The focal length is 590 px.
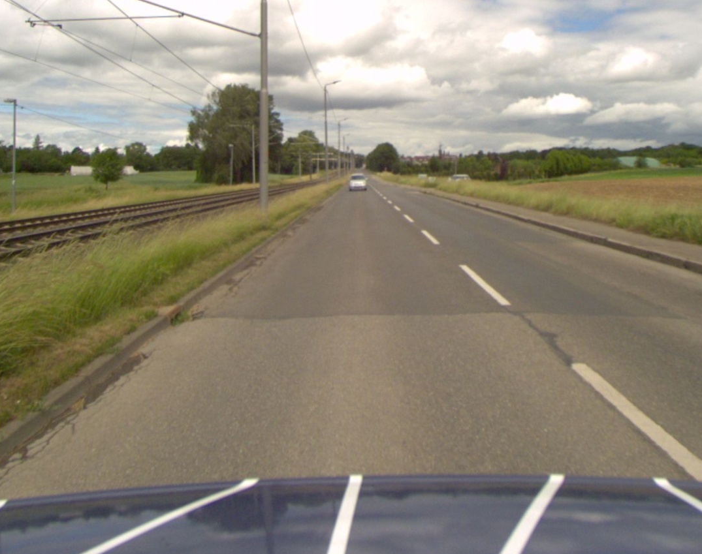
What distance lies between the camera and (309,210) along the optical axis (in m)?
25.4

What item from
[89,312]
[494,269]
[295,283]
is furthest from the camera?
[494,269]

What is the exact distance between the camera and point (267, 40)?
1518cm

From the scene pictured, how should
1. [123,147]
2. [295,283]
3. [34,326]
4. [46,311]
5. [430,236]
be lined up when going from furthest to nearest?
1. [123,147]
2. [430,236]
3. [295,283]
4. [46,311]
5. [34,326]

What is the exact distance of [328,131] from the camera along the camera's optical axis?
158ft

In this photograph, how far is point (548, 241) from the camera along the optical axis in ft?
48.2

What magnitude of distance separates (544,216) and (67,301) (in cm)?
1843

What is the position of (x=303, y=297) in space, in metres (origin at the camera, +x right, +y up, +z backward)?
(-0.65, -0.25, -8.44)

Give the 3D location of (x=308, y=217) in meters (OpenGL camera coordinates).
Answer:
(-1.63, 2.37, -23.15)

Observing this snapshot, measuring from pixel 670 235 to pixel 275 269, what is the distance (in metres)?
8.93

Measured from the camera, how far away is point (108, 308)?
6.58 meters

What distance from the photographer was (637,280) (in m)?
9.55

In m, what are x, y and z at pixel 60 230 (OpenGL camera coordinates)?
(-9.06, 1.52, -18.68)

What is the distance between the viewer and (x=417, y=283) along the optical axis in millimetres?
9108

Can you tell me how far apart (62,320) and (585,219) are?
55.6ft

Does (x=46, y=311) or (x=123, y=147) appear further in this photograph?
(x=123, y=147)

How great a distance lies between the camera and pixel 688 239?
1261cm

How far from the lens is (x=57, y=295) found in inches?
220

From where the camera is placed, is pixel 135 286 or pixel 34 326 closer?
pixel 34 326

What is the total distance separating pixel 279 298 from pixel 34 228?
45.2 feet

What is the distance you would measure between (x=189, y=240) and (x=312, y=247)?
4600 mm

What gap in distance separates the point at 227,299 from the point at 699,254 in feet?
29.6

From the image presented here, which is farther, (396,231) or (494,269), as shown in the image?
(396,231)
